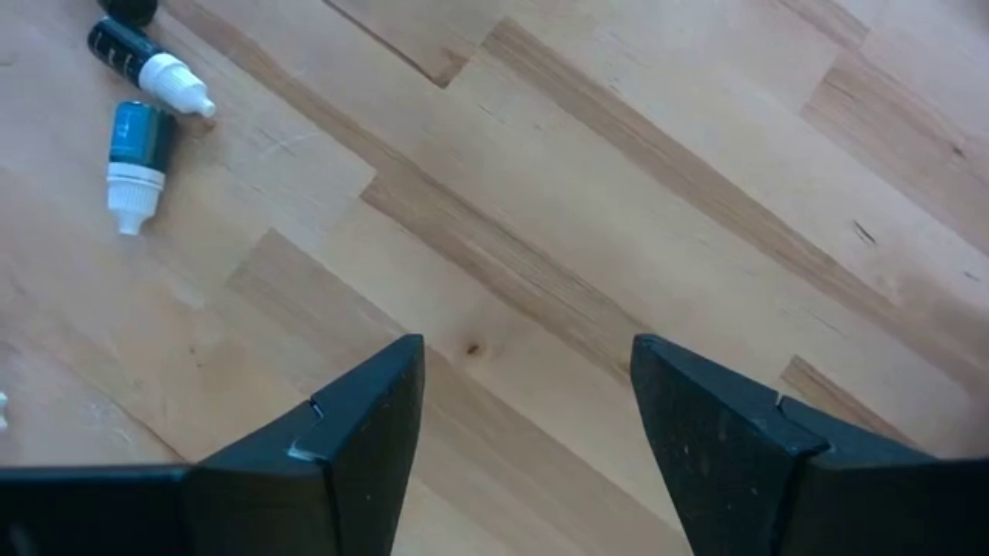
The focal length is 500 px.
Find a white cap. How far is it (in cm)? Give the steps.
Position in the image: (135, 183)
Opposite edges: (126, 233), (138, 165)
Span in pixels = √((138 − 126)² + (233 − 165)²) = 69 px
Actual span ≈ 2.6 cm
Distance from the camera = focal length × actual span ÷ span in pixels = 500 × 2.6 ÷ 69 = 18.8 cm
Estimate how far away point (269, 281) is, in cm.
19.7
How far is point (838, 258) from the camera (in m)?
0.215
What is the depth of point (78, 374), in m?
0.189
